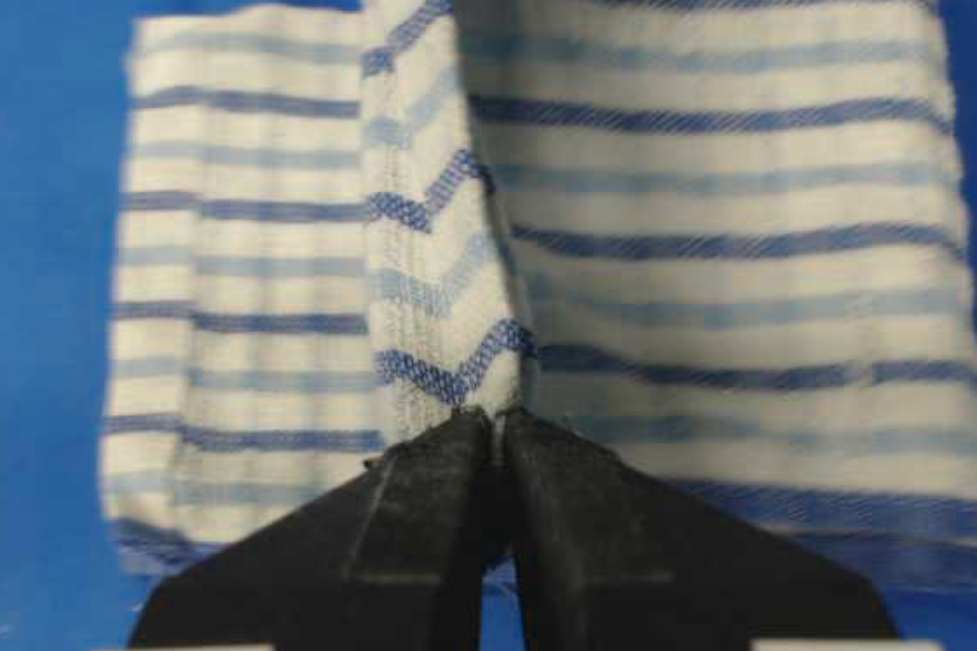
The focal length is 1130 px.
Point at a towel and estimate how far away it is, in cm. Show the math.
Position in the image: (642, 205)
Edge pixels: (117, 278), (970, 278)
Apparent size = 970 − 117 = 853 px
Real size ≈ 18.0 cm
Depth = focal length × real size ÷ apparent size = 1130 × 18.0 ÷ 853 = 23.8 cm
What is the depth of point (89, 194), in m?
0.263
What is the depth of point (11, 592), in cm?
24.1
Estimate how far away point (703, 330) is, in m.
0.233
